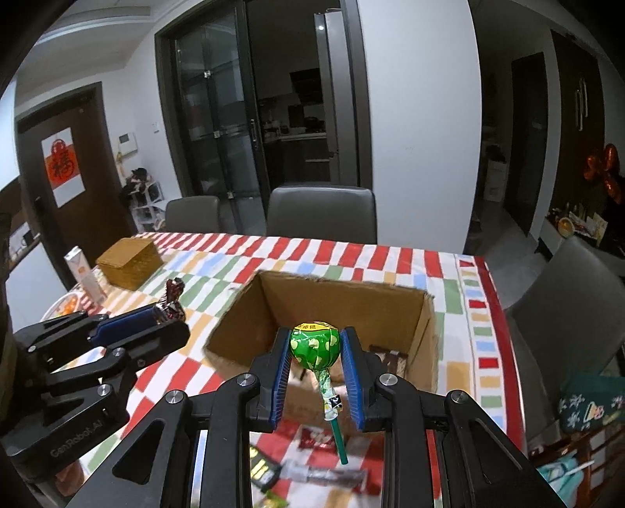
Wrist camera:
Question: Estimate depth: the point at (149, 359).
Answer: 9 cm

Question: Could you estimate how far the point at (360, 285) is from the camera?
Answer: 29 cm

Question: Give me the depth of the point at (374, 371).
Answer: 8 cm

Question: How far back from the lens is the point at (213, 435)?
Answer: 5 cm

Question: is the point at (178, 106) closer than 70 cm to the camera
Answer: no

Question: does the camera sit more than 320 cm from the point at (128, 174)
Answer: no

